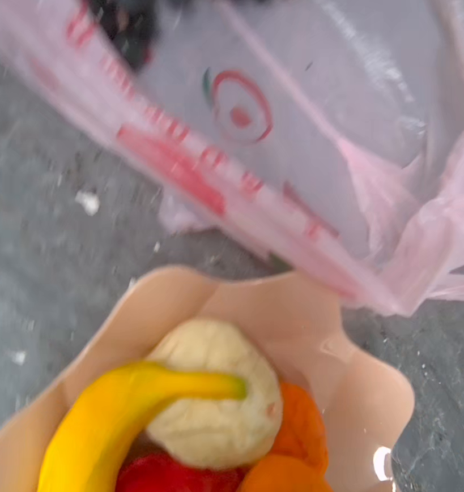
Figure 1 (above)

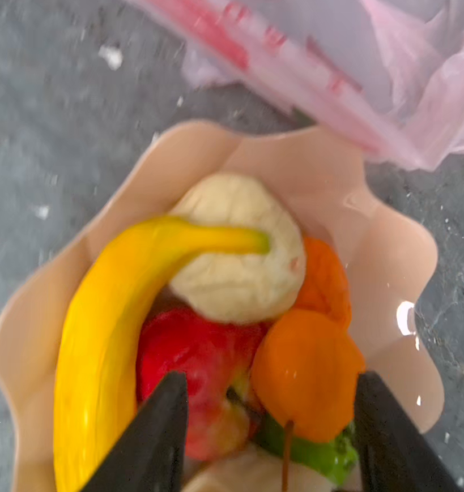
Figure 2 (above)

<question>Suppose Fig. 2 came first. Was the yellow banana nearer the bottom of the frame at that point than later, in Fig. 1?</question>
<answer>no</answer>
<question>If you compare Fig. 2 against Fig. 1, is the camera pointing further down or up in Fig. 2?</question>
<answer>down</answer>
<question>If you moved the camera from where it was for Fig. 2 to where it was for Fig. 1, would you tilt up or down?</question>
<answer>up</answer>
